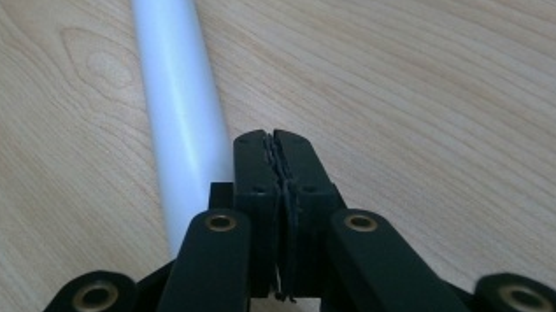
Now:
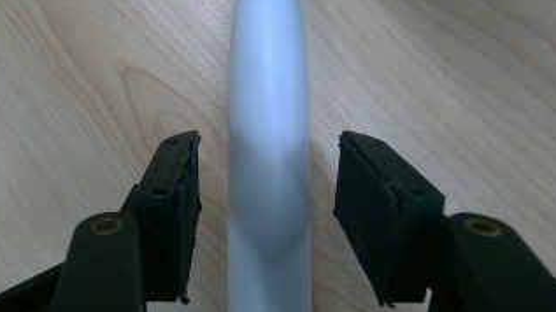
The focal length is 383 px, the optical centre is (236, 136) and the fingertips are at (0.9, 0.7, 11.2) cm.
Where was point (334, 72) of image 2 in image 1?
[224, 2]
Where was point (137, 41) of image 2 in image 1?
[71, 10]
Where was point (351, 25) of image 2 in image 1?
out of view
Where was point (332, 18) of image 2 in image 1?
out of view
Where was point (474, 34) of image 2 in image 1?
out of view
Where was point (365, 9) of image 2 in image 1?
out of view
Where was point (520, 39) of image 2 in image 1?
out of view
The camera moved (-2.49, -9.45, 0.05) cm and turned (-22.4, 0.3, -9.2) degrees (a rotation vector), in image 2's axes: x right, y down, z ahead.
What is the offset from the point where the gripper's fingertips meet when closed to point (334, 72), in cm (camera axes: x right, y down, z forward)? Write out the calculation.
Same point in image 1: (224, 2)
Lens distortion: small
With the camera's turn undone = (224, 2) rotated by (22.4, -0.3, 9.2) degrees = (260, -205)
Parallax in y = -205 − 72 = -277 px
Pixels from centre = -205 − 136 = -341 px
Depth = (focal length × move down − pixels from centre × move ahead) / parallax = (383 × (-9.45) − (-341) × 0.05) / (-277) = (-3619.35 − (-17.05)) / (-277) = -3602.3 / (-277) = 13.0 cm
Right of the camera = (x − centre x) × depth / focal length = (334 − 236) × 13.0 / 383 = 3.3 cm
Down from the camera = (y − centre y) × depth / focal length = (72 − 136) × 13.0 / 383 = -2.2 cm
From the fingertips = (right, down, depth) − fingertips = (3.3, -2.2, 13.0) − (0.9, 0.7, 11.2) = (2.4, -2.9, 1.8) cm
Between the fingers? no
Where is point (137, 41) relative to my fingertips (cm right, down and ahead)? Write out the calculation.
Same point in image 1: (71, 10)
Lens distortion: small
With the camera's turn undone = (71, 10) rotated by (22.4, -0.3, 9.2) degrees = (66, -228)
Parallax in y = -228 − 41 = -269 px
Pixels from centre = -228 − 136 = -364 px
Depth = (focal length × move down − pixels from centre × move ahead) / parallax = (383 × (-9.45) − (-364) × 0.05) / (-269) = (-3619.35 − (-18.2)) / (-269) = -3601.15 / (-269) = 13.4 cm
Right of the camera = (x − centre x) × depth / focal length = (137 − 236) × 13.4 / 383 = -3.5 cm
Down from the camera = (y − centre y) × depth / focal length = (41 − 136) × 13.4 / 383 = -3.3 cm
From the fingertips = (right, down, depth) − fingertips = (-3.5, -3.3, 13.4) − (0.9, 0.7, 11.2) = (-4.4, -4.0, 2.2) cm
Between the fingers? no
